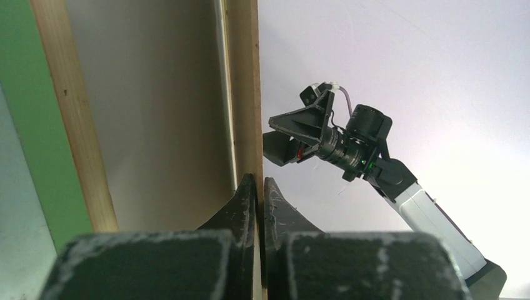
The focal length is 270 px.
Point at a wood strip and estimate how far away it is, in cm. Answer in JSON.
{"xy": [50, 12], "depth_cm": 9.3}
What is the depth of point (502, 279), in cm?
43.2
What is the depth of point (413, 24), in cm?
64.1
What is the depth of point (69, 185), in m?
0.10
